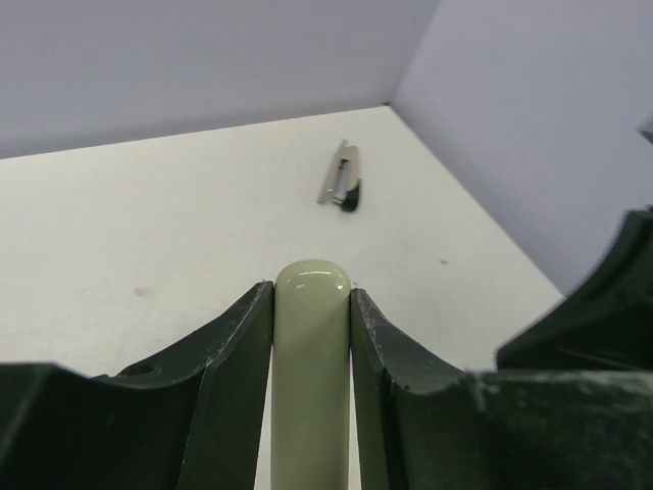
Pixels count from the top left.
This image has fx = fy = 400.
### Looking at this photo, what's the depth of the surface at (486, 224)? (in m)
0.75 meters from the camera.

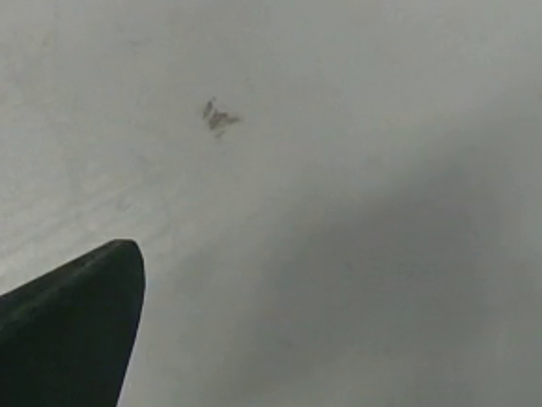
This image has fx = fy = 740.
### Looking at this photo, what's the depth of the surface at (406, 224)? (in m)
0.24 meters from the camera.

